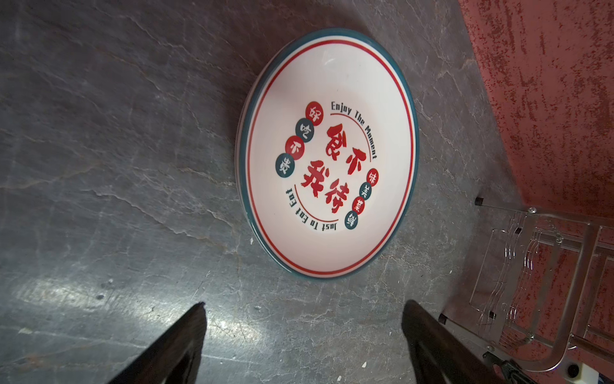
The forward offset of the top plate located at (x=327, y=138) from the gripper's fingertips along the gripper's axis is 0.134 metres.
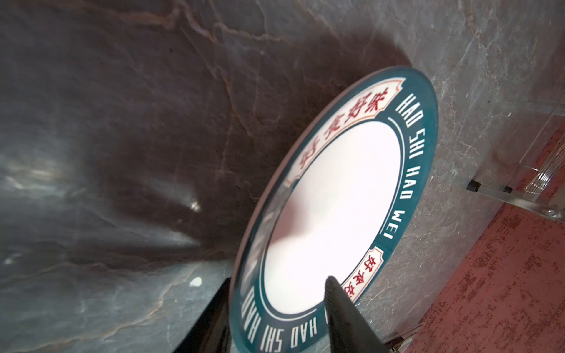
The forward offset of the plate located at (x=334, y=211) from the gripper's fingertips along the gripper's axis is 0.044 metres.
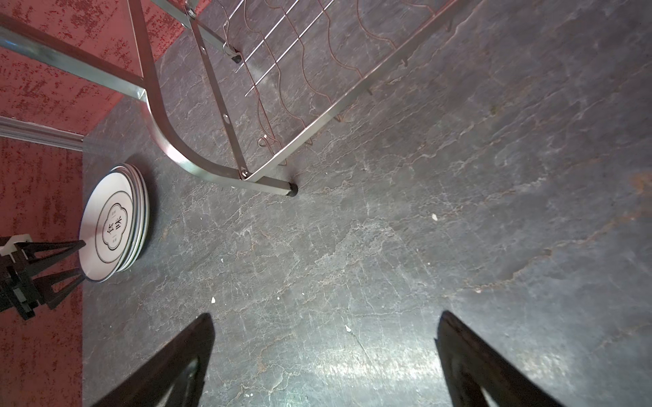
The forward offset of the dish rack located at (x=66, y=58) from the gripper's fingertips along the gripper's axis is 0.101 metres.
